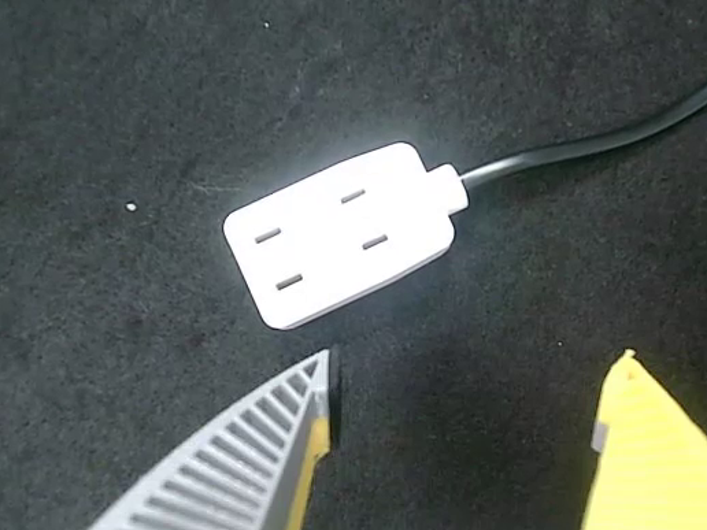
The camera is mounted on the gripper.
What's the distance from my viewpoint to the spot at (695, 84)? [centimetres] Return JSON.
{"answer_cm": 16.2}

Using depth, how far is the spot at (565, 100) from the spot at (430, 432)? [centimetres] Return JSON.
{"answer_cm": 9.3}

The spot at (565, 100): less than 30 cm from camera? Return JSON.
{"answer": true}

Are the camera and the spot at (430, 432) separated by more than 33 cm? Return JSON.
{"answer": false}

what depth is the spot at (245, 437) at
[centimetres] Return JSON.
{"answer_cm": 10.3}

